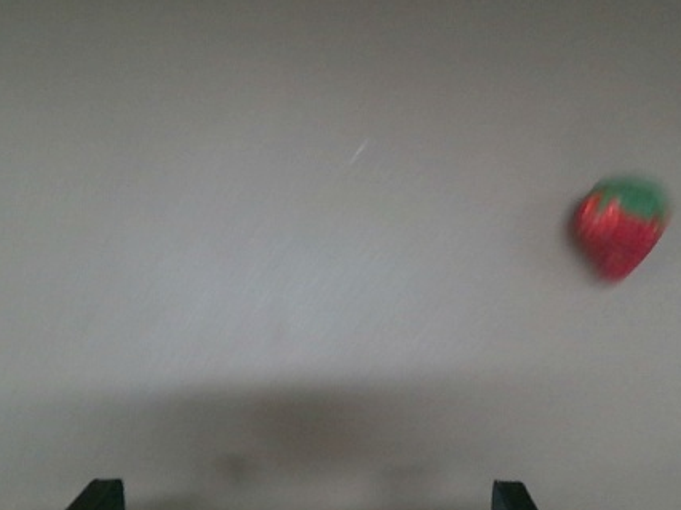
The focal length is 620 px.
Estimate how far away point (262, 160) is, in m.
0.230
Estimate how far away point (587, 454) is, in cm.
22.4
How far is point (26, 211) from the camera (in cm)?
22.1
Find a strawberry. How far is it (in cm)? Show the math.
Position in the image: (622, 216)
Opposite edges: (589, 195), (650, 249)
Size in the image = √((650 − 589)² + (249 − 195)²) = 81 px
Physical size ≈ 2.9 cm
Distance = focal length × physical size / size in the image = 620 × 2.9 / 81 = 22.2 cm
